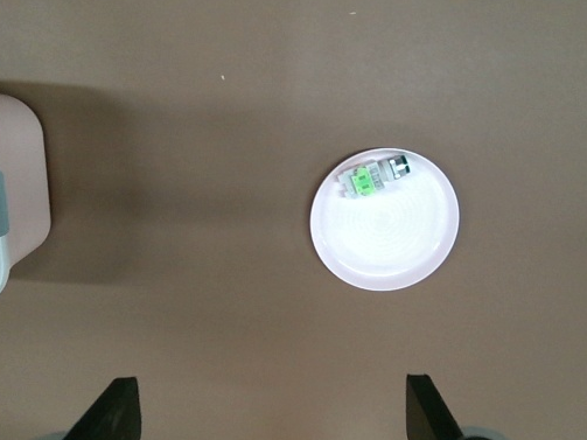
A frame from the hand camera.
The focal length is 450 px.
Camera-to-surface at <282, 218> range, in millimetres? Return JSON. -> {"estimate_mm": 583}
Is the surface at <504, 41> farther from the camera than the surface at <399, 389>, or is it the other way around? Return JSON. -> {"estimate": "surface at <399, 389>"}
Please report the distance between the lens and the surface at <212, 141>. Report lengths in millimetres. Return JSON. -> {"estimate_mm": 560}
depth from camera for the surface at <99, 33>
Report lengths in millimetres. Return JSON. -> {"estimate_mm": 531}
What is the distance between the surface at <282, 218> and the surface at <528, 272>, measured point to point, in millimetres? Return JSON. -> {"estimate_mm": 332}
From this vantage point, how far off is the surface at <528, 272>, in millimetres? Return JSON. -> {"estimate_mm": 589}
